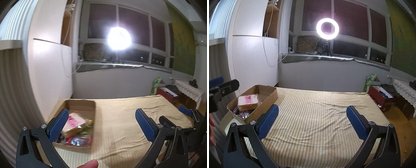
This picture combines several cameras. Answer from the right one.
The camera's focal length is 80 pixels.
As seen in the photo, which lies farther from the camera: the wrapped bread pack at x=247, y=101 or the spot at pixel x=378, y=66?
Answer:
the spot at pixel x=378, y=66
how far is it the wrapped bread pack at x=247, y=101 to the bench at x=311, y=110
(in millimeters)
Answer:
roughly 288 mm
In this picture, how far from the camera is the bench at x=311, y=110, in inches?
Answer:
roughly 13.9 in
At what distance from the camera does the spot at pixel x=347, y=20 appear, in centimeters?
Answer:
roughly 117.3 cm
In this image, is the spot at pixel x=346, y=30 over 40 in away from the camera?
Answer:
yes
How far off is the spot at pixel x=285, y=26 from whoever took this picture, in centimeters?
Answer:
roughly 82.8 cm
